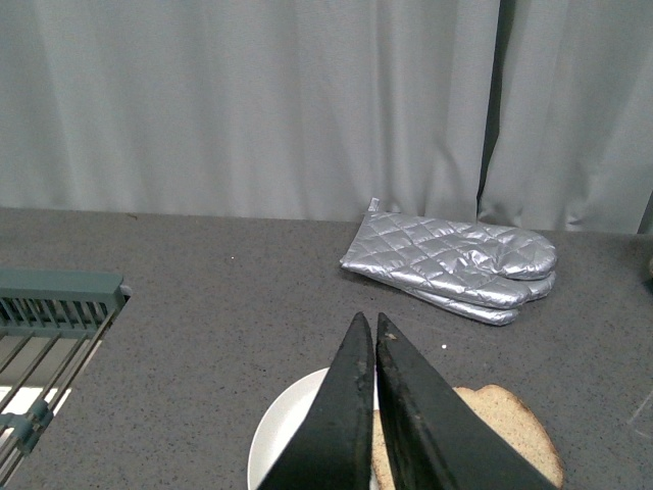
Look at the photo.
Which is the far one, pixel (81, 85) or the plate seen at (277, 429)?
pixel (81, 85)
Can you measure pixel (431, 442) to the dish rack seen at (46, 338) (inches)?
22.7 in
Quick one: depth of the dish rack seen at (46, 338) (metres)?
0.501 m
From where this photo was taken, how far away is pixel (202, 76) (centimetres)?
54.6 cm
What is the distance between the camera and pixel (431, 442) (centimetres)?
6.1 cm
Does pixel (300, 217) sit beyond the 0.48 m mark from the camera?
yes
